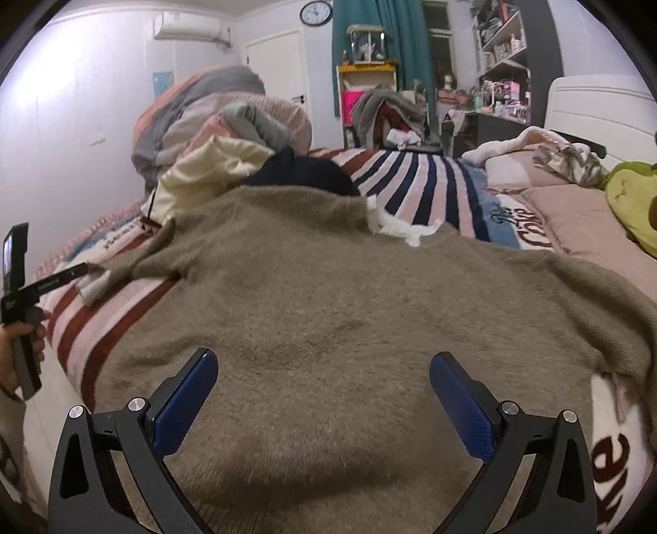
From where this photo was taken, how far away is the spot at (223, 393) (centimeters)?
Approx. 17.4 cm.
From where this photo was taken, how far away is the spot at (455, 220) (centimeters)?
Approx. 46.6 cm.
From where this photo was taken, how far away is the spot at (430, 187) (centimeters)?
Approx. 64.4 cm.
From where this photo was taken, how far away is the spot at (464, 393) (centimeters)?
Approx. 7.5 cm.
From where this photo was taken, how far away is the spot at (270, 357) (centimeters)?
Approx. 20.8 cm.
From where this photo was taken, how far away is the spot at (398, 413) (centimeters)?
Approx. 13.5 cm.
